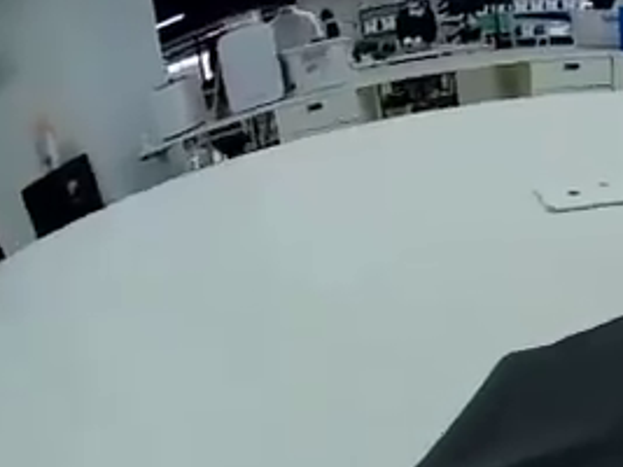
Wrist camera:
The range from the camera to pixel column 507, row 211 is 0.369 m.
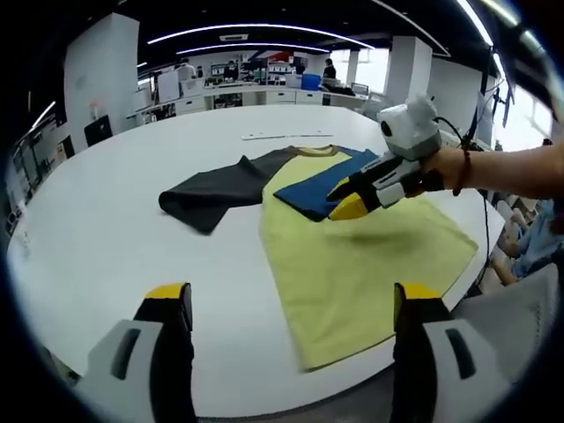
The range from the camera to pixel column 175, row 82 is 1.539 m.
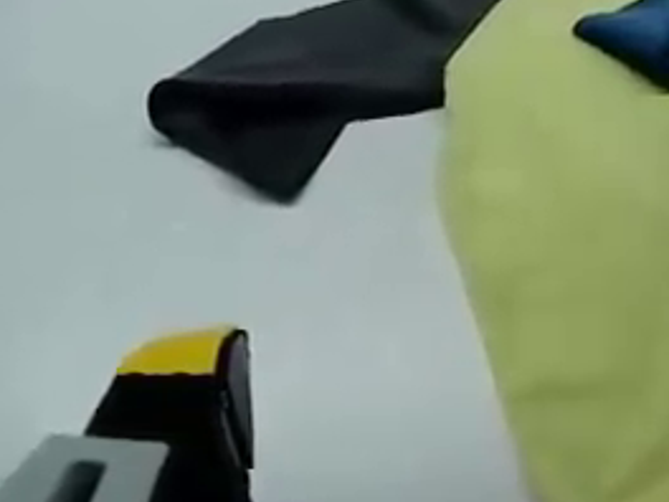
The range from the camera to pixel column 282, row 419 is 0.198 m.
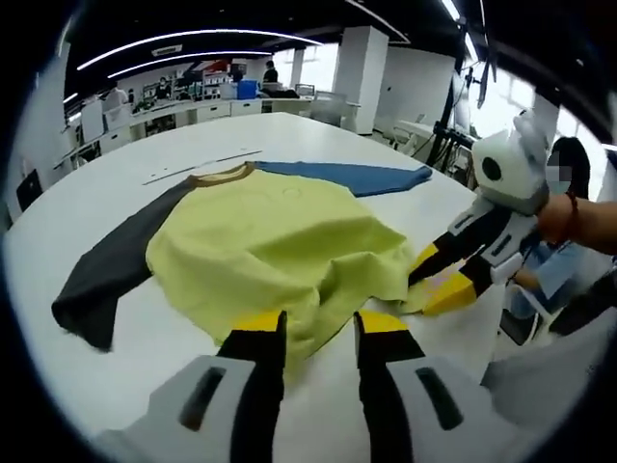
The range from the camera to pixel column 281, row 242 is 0.195 m.
